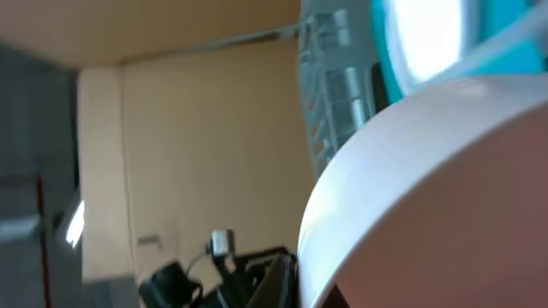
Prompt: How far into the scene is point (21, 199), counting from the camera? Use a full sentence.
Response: Seen from the camera, point (21, 199) lies at a depth of 276.8 centimetres.

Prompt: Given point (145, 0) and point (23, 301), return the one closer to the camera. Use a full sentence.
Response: Between point (145, 0) and point (23, 301), the lens is nearest to point (145, 0).

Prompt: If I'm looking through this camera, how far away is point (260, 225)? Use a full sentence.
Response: The distance from the camera to point (260, 225) is 115.5 centimetres.

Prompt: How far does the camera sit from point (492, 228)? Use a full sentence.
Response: The camera is separated from point (492, 228) by 11.6 centimetres.

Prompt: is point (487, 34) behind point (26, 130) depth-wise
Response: No.

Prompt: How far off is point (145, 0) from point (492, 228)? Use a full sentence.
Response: Taking depth into account, point (492, 228) and point (145, 0) are 81.0 centimetres apart.

